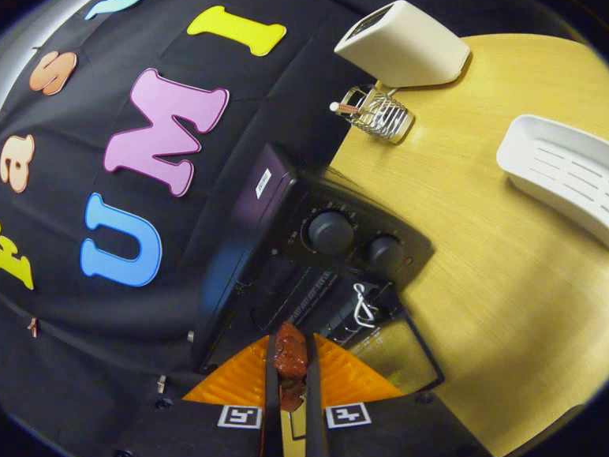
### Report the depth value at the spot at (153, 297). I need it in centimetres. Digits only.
77.1

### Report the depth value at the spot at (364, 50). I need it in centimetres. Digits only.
32.3

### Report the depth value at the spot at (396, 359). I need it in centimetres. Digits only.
24.3

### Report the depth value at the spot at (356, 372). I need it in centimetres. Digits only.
9.6

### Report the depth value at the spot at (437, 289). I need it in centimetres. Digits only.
24.2

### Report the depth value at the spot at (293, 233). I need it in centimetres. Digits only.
19.5

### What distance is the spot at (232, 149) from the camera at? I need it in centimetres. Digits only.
66.1

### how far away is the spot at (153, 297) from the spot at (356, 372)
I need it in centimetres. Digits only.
89.9

